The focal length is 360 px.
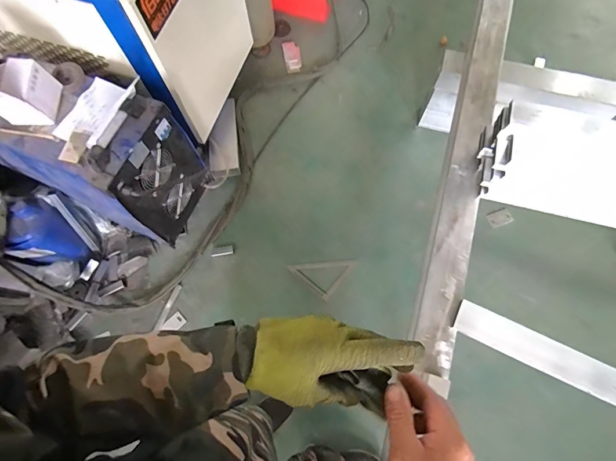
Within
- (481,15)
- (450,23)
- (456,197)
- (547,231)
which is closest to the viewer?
(456,197)

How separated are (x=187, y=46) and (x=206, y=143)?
38.3 cm

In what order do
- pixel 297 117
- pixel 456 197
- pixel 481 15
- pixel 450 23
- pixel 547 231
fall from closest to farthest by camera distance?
pixel 456 197 → pixel 481 15 → pixel 547 231 → pixel 297 117 → pixel 450 23

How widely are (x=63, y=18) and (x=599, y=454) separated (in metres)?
2.099

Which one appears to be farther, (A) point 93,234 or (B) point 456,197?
(A) point 93,234

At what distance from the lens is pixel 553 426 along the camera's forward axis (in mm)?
1213

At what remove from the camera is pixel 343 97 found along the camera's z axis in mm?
1663

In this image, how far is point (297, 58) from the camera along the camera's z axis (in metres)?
1.708

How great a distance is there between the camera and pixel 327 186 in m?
1.504

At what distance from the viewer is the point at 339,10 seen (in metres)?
1.792

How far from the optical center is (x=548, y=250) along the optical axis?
135.7 centimetres

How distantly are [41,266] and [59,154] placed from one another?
2.031ft

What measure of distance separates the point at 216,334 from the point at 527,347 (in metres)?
0.853

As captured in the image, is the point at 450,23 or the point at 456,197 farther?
the point at 450,23

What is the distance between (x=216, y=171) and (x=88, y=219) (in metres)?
0.504

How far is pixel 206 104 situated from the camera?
136.2 centimetres

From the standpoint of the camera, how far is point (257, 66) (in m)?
1.685

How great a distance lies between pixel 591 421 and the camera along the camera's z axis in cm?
117.0

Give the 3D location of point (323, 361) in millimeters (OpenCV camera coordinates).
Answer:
(15, 120, 333)

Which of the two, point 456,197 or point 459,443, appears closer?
point 459,443

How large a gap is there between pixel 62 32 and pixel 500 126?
1298 mm

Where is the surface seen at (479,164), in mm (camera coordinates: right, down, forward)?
(490, -188, 1041)

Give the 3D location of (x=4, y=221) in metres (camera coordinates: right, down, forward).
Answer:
(-0.939, -0.028, 1.128)
